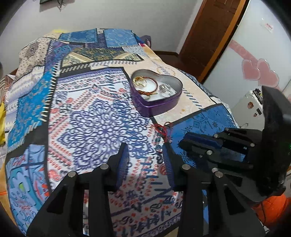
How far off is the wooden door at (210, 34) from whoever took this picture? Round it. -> 116 cm
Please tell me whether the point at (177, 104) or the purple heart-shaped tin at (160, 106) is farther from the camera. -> The point at (177, 104)
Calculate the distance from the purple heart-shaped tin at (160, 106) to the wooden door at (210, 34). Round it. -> 190 cm
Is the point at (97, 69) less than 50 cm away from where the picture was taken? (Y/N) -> Y
